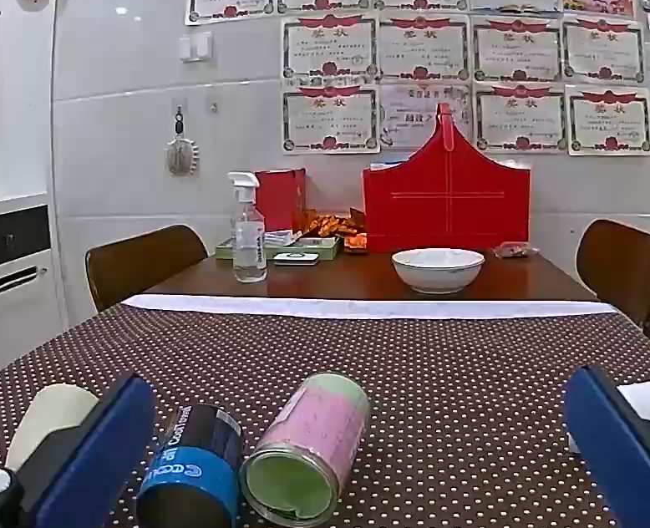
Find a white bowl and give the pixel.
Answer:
(435, 267)

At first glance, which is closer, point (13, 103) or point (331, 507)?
point (331, 507)

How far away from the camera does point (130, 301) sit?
2.878 feet

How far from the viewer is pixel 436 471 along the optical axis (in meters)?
0.39

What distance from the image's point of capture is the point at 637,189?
51.94 inches

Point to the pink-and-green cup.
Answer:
(302, 453)

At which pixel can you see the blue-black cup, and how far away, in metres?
[189,482], 0.287 metres

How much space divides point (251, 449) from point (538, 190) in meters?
1.21

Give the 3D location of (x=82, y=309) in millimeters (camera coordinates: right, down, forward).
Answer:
(-859, 171, 1683)

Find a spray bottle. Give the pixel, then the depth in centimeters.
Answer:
(248, 231), 101.5 centimeters

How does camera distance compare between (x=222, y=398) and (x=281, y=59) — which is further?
(x=281, y=59)

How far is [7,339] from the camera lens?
137.8 centimetres

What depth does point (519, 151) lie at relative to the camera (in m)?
1.36

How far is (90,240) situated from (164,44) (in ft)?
2.25

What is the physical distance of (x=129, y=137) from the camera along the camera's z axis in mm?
1526

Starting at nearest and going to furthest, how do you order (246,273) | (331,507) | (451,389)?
(331,507)
(451,389)
(246,273)

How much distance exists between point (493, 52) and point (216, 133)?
838mm

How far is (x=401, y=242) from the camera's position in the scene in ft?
4.14

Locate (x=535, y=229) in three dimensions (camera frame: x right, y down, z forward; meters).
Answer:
(0.601, -0.095, 1.393)

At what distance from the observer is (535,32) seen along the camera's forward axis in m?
1.27

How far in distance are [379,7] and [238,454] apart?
1.32 metres

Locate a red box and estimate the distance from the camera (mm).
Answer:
[444, 204], 1220 mm
